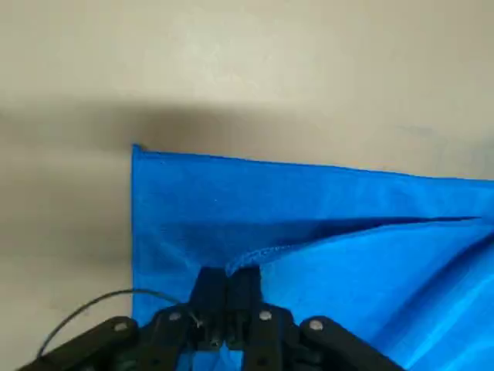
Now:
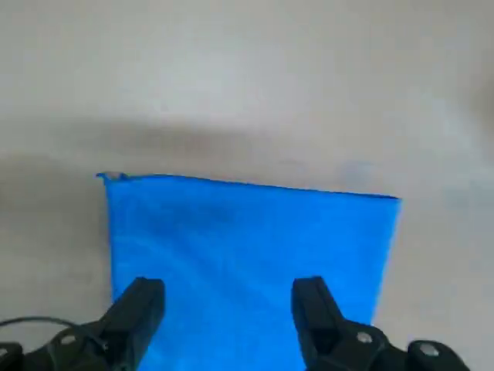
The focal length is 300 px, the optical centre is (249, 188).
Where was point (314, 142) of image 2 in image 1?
[457, 94]
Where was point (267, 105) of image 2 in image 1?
[389, 25]
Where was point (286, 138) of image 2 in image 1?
[414, 86]
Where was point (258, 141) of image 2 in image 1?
[369, 91]
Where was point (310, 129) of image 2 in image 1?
[455, 70]
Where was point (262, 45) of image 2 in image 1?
out of view
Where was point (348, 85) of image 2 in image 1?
out of view
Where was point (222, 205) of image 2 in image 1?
[303, 197]
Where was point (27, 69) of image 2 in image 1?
out of view
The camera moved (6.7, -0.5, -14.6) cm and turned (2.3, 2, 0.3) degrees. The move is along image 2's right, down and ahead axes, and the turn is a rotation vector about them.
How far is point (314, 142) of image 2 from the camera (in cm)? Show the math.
Same point in image 1: (457, 94)
Lens distortion: small
With the camera's turn undone = (457, 94) rotated by (-2.3, -2, -0.3) degrees = (439, 108)
Disparity in x = 439 - 314 = 125 px
Pixels from centre = 439 - 249 = 190 px
Depth = (focal length * move right - pixels from centre * move ahead) / disparity = (300 * 6.7 - 190 * (-14.6)) / 125 = (2010 - (-2774)) / 125 = 4784 / 125 = 38.3 cm
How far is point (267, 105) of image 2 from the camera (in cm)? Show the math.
Same point in image 1: (389, 25)
Lens distortion: small
With the camera's turn undone = (389, 25) rotated by (-2.3, -2, -0.3) degrees = (373, 42)
Disparity in x = 373 - 267 = 106 px
Pixels from centre = 373 - 249 = 124 px
Depth = (focal length * move right - pixels from centre * move ahead) / disparity = (300 * 6.7 - 124 * (-14.6)) / 106 = (2010 - (-1810.4)) / 106 = 3820.4 / 106 = 36.0 cm
